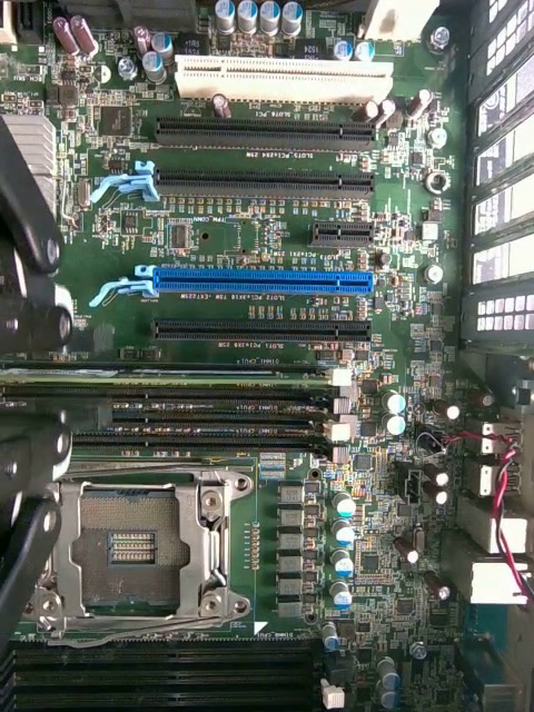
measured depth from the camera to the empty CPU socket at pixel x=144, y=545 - 19.1 cm.
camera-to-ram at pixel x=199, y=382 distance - 18.0 cm.
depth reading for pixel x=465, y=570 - 17.6 cm.
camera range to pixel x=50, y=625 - 19.0 cm.
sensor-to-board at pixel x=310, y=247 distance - 18.9 cm.
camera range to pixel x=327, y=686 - 18.5 cm.
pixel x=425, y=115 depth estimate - 18.8 cm.
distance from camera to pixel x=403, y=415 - 19.4 cm.
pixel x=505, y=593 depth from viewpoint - 17.0 cm.
